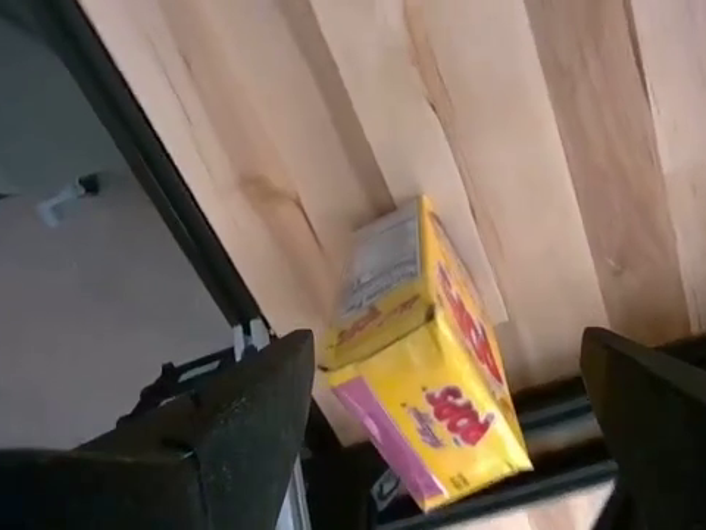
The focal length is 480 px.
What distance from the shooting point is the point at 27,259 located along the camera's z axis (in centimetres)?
123.2

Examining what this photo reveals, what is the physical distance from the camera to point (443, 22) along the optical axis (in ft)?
0.690

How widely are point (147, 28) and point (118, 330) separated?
1200 mm

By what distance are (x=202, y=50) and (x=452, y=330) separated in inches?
7.12

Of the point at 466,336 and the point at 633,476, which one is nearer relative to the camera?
the point at 633,476

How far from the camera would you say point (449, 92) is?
222 mm

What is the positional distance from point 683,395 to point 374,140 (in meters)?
0.191

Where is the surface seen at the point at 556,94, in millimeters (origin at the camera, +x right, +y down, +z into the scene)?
(96, -80, 215)

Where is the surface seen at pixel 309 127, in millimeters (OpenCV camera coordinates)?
(-20, -68, 238)

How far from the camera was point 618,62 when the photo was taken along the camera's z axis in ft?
0.675

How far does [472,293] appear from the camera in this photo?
23.2 centimetres

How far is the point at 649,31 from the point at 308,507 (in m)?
0.297

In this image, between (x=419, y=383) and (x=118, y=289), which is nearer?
(x=419, y=383)

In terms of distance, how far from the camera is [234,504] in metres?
0.071

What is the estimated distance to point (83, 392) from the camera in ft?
4.553

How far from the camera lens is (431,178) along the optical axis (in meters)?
0.239
